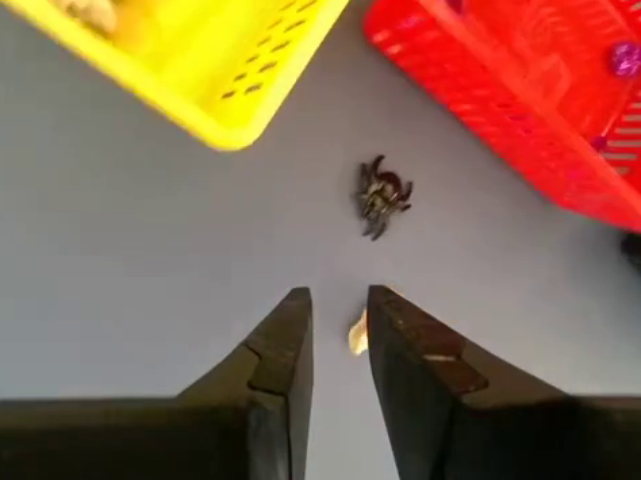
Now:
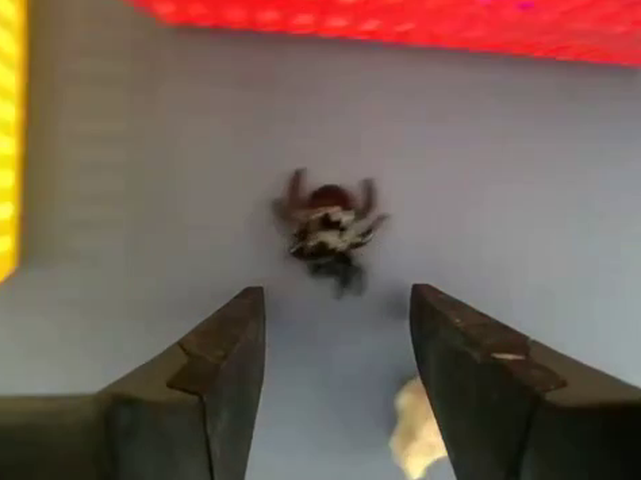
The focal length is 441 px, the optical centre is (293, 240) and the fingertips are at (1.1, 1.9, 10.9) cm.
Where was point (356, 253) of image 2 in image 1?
[390, 217]
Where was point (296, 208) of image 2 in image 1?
[372, 174]
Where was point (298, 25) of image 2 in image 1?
[444, 95]
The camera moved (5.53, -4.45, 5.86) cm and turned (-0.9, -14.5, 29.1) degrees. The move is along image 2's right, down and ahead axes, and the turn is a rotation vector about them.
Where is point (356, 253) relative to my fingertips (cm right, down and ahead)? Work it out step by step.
Same point in image 1: (390, 217)
Lens distortion: small
Without the rotation = (390, 217) rotated by (0.9, 14.5, -29.1) degrees = (483, 130)
Shift in x = 483 - 356 = 127 px
Pixels from centre = 483 - 293 = 190 px
Depth = (focal length * move right - pixels from centre * move ahead) / shift = (441 * 5.53 - 190 * 5.86) / 127 = (2438.73 - 1113.4) / 127 = 1325.33 / 127 = 10.4 cm
Right of the camera = (x - centre x) * depth / focal length = (356 - 293) * 10.4 / 441 = 1.5 cm
Down from the camera = (y - centre y) * depth / focal length = (253 - 240) * 10.4 / 441 = 0.3 cm
From the fingertips = (right, down, depth) - fingertips = (1.5, 0.3, 10.4) - (1.1, 1.9, 10.9) = (0.4, -1.6, -0.5) cm
Between the fingers? maybe
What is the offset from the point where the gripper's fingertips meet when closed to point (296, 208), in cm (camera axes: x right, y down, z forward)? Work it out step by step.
Same point in image 1: (372, 174)
Lens distortion: small
Without the rotation = (372, 174) rotated by (0.9, 14.5, -29.1) degrees = (442, 101)
Shift in x = 442 - 296 = 146 px
Pixels from centre = 442 - 293 = 149 px
Depth = (focal length * move right - pixels from centre * move ahead) / shift = (441 * 5.53 - 149 * 5.86) / 146 = (2438.73 - 873.14) / 146 = 1565.59 / 146 = 10.7 cm
Right of the camera = (x - centre x) * depth / focal length = (296 - 293) * 10.7 / 441 = 0.1 cm
Down from the camera = (y - centre y) * depth / focal length = (208 - 240) * 10.7 / 441 = -0.8 cm
From the fingertips = (right, down, depth) - fingertips = (0.1, -0.8, 10.7) - (1.1, 1.9, 10.9) = (-1.0, -2.7, -0.2) cm
Between the fingers? no
